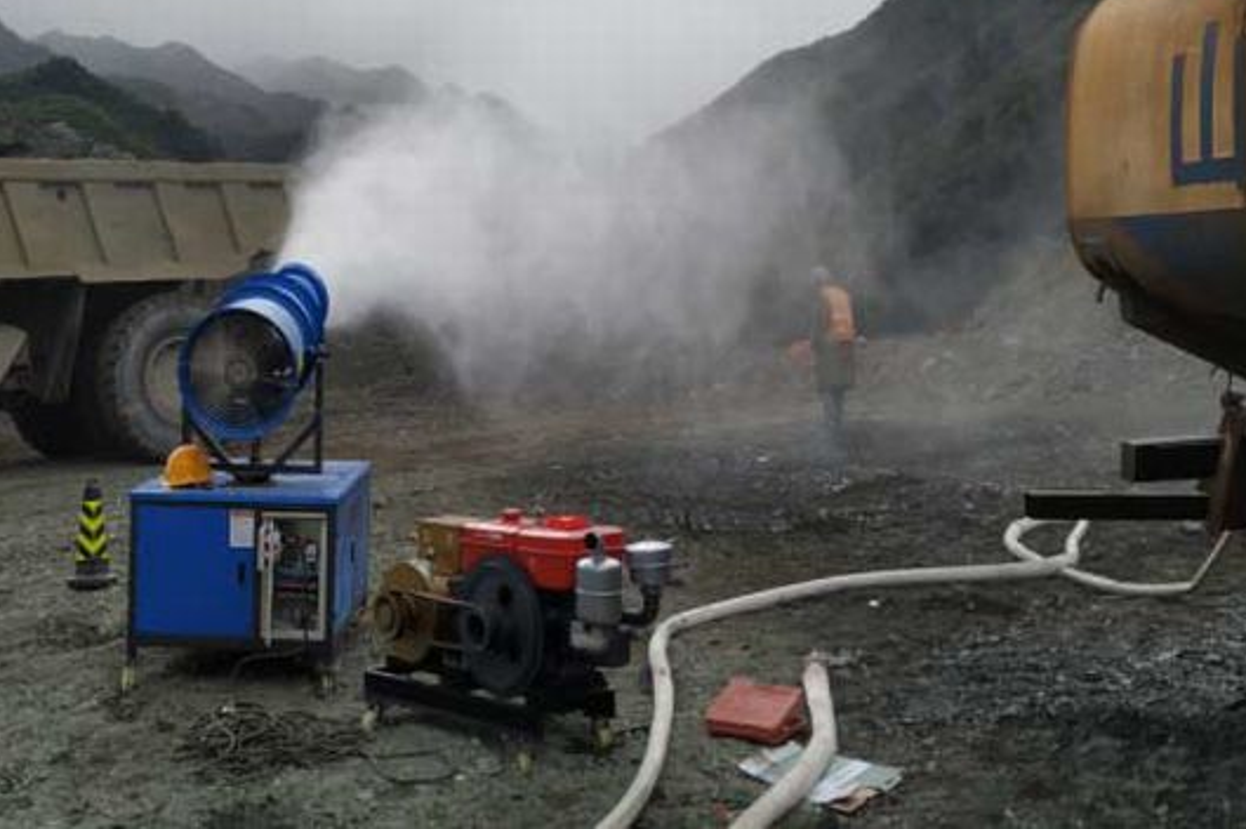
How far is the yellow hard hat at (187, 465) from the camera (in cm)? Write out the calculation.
Edges: (162, 471), (213, 471)
Real size ≈ 22.9 cm
Size in pixels = 213 - 162 = 51 px
Focal length ≈ 1500 px
Distance = focal length * real size / size in pixels = 1500 * 22.9 / 51 = 673.5 cm
